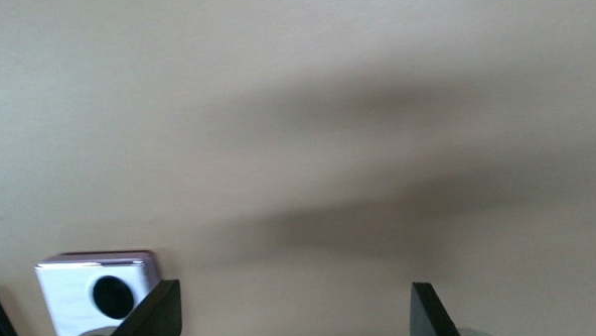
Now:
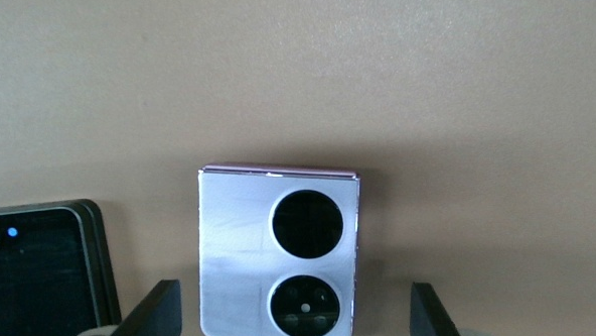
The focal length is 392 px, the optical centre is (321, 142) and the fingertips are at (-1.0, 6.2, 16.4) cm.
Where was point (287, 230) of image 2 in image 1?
[105, 301]
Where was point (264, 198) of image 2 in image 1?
[81, 282]
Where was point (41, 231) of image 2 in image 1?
out of view
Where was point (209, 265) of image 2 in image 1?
[62, 328]
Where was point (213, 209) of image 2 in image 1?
[52, 292]
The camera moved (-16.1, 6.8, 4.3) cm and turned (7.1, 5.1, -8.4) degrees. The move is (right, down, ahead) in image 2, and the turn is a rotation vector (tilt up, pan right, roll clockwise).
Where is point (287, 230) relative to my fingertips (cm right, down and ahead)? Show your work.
In image 1: (105, 301)
Lens distortion: small
With the camera's turn undone = (105, 301) rotated by (-7.1, -5.1, 8.4) degrees = (15, 332)
Shift in x = 15 - 287 = -272 px
Pixels from centre = 15 - 321 = -306 px
Depth = (focal length · move right - pixels from centre · move ahead) / shift = (392 · (-16.1) - (-306) · 4.3) / (-272) = (-6311.2 - (-1315.8)) / (-272) = -4995.4 / (-272) = 18.4 cm
Right of the camera = (x - centre x) · depth / focal length = (287 - 321) · 18.4 / 392 = -1.6 cm
Down from the camera = (y - centre y) · depth / focal length = (230 - 142) · 18.4 / 392 = 4.1 cm
Offset = (right, down, depth) - fingertips = (-1.6, 4.1, 18.4) - (-1.0, 6.2, 16.4) = (-0.6, -2.1, 2.0) cm
Would closing now pinch that exact spot? no
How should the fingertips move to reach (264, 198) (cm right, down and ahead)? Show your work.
In image 1: (81, 282)
Lens distortion: small
With the camera's turn undone = (81, 282) rotated by (-7.1, -5.1, 8.4) degrees = (-8, 306)
Shift in x = -8 - 264 = -272 px
Pixels from centre = -8 - 321 = -329 px
Depth = (focal length · move right - pixels from centre · move ahead) / shift = (392 · (-16.1) - (-329) · 4.3) / (-272) = (-6311.2 - (-1414.7)) / (-272) = -4896.5 / (-272) = 18.0 cm
Right of the camera = (x - centre x) · depth / focal length = (264 - 321) · 18.0 / 392 = -2.6 cm
Down from the camera = (y - centre y) · depth / focal length = (198 - 142) · 18.0 / 392 = 2.6 cm
Offset = (right, down, depth) - fingertips = (-2.6, 2.6, 18.0) - (-1.0, 6.2, 16.4) = (-1.6, -3.6, 1.6) cm
Would closing now pinch that exact spot? no
